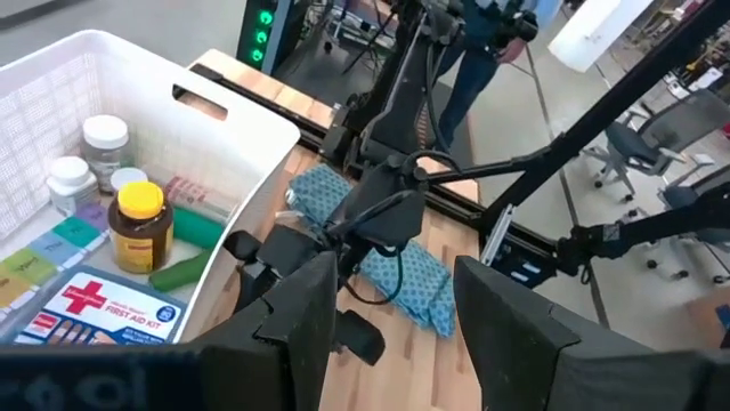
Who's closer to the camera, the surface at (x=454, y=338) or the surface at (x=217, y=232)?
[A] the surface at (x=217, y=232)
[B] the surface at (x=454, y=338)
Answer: A
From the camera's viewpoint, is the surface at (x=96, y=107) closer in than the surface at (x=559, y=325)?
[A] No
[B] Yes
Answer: A
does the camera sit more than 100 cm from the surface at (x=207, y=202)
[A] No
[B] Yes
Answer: A
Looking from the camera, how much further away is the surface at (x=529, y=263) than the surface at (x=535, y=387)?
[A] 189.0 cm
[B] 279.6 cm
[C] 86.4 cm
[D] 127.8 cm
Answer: C
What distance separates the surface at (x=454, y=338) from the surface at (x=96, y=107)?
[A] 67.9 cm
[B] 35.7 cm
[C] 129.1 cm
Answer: A
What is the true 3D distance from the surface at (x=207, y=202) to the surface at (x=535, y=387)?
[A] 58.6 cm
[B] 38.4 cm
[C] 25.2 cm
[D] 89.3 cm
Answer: A
